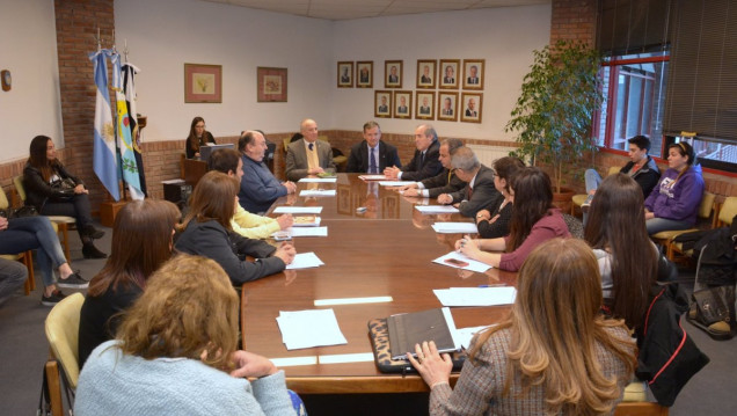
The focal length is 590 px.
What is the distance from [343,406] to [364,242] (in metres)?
0.90

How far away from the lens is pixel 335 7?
9000mm

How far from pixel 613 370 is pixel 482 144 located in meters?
7.71

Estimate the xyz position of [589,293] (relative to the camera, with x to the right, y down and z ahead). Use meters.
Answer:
(0.55, 0.21, 1.47)

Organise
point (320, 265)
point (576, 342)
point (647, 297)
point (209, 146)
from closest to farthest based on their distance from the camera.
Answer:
point (576, 342), point (647, 297), point (320, 265), point (209, 146)

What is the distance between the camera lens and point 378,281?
2.68 meters

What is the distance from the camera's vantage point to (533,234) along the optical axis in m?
2.86

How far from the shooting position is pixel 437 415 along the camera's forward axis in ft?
5.44

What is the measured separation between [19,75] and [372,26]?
5844 mm

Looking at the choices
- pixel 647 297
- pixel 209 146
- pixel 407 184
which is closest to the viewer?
pixel 647 297

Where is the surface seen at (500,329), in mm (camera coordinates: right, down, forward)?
(344, 318, 1543)

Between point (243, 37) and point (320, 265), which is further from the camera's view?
point (243, 37)

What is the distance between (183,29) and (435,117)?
160 inches

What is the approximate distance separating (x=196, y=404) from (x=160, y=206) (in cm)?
108

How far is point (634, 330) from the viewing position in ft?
7.10

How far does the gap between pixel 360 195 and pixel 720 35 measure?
3.65m

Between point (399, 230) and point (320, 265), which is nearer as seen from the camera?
point (320, 265)

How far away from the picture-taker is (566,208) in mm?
7852

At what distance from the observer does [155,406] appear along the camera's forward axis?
1272 mm

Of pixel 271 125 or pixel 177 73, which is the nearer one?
pixel 177 73

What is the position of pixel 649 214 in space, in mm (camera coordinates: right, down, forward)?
(2644, 65, 5555)

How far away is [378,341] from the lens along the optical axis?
79.6 inches

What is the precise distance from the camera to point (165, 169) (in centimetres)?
831
